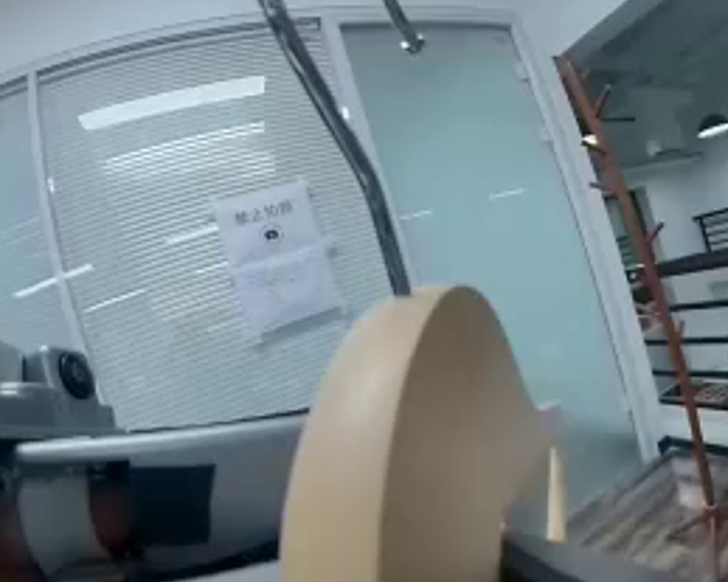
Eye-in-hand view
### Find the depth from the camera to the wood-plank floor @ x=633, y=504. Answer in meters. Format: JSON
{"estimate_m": 1.606}

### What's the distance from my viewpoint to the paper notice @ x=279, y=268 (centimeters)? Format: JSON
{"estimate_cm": 153.2}

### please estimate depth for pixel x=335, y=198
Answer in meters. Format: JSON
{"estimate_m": 1.631}

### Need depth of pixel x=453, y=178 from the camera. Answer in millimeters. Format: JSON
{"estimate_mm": 1788}

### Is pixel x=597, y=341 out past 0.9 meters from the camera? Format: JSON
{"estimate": true}

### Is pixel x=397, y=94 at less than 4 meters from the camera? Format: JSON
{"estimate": true}

